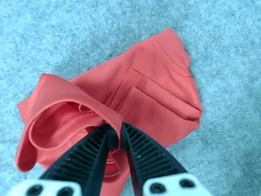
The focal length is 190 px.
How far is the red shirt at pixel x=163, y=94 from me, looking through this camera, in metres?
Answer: 0.210 m.
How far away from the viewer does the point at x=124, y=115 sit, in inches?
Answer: 8.0 in.
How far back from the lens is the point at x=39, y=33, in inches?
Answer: 8.7 in.
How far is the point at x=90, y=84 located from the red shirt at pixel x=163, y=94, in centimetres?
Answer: 8.1 cm.
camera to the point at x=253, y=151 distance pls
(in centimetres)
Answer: 23.5 cm.
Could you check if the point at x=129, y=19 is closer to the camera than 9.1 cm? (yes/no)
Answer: No.
